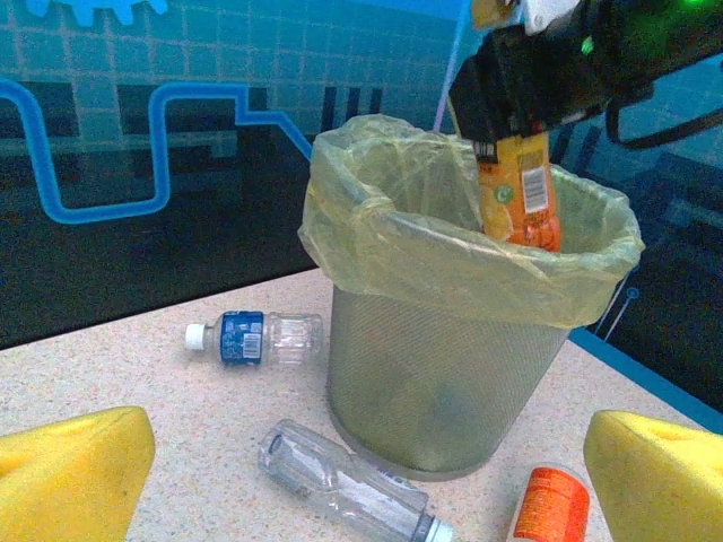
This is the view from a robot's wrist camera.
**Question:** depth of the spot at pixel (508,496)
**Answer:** Roughly 44 cm

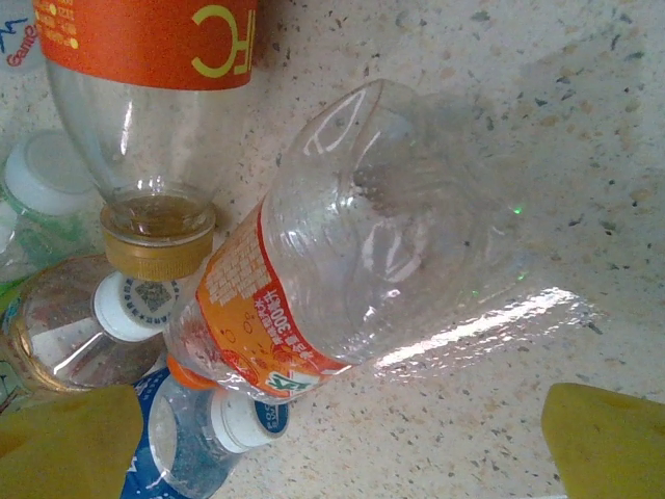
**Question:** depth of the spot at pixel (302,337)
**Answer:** Roughly 9 cm

